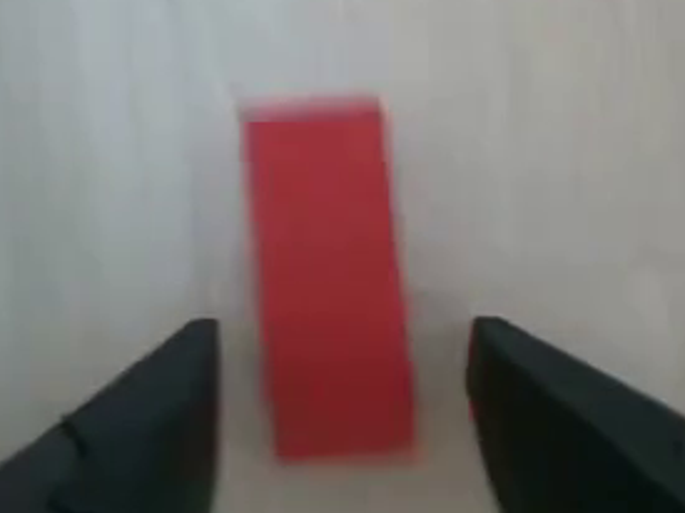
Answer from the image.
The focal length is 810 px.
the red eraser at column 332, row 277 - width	2.0 centimeters
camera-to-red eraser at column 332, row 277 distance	11.0 centimeters
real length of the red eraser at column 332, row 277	4.9 centimeters
